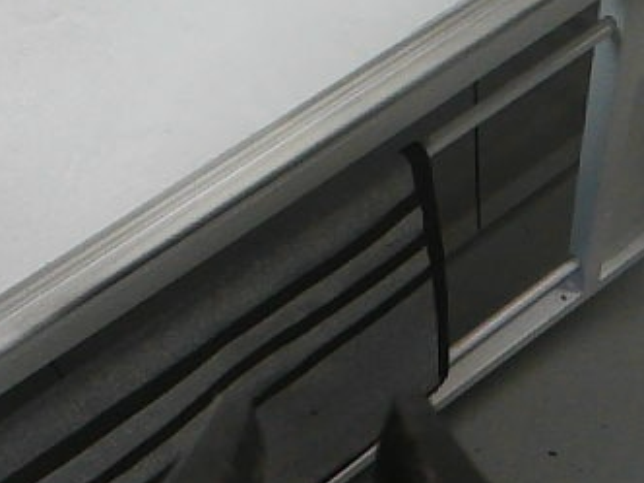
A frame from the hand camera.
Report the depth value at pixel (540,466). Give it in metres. 1.124 m
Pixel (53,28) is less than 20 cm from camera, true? nope
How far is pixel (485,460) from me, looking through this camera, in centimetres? 9.6 cm
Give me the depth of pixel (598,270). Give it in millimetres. 768 mm
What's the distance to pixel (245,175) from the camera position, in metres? 0.371 m
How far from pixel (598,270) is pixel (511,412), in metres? 0.436 m
